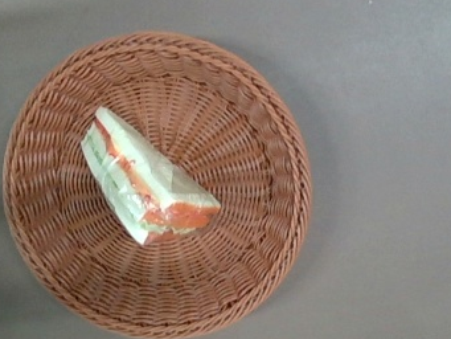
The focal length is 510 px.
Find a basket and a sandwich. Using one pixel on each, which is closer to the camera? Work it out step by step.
Basket: pixel (249, 252), depth ≈ 52.8 cm
Sandwich: pixel (144, 176), depth ≈ 48.0 cm
Compare the depths: 48.0 < 52.8
Closer: sandwich
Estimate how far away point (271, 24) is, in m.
0.525
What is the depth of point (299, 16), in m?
0.523
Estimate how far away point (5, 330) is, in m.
0.569
